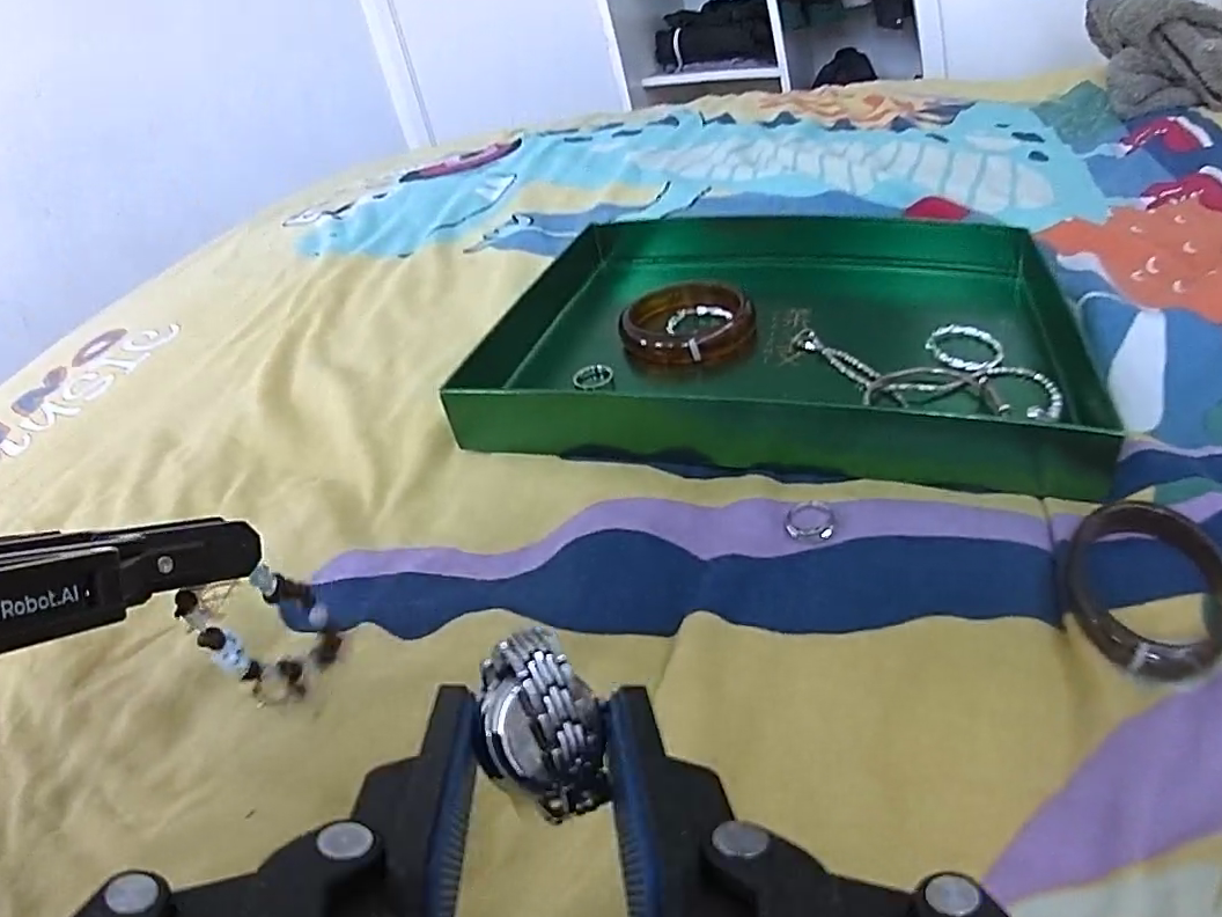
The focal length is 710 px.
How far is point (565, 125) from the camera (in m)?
1.028
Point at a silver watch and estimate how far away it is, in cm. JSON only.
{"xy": [543, 736], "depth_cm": 11.2}
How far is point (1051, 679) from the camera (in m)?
0.176
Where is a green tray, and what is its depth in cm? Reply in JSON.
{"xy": [774, 445], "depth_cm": 27.5}
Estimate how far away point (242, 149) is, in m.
1.868
